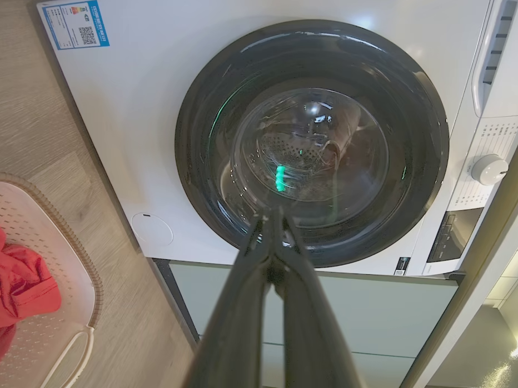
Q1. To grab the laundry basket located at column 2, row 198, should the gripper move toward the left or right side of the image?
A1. Left.

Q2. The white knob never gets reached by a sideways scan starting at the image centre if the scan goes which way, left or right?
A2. Left.

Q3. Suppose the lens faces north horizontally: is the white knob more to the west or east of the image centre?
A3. East.

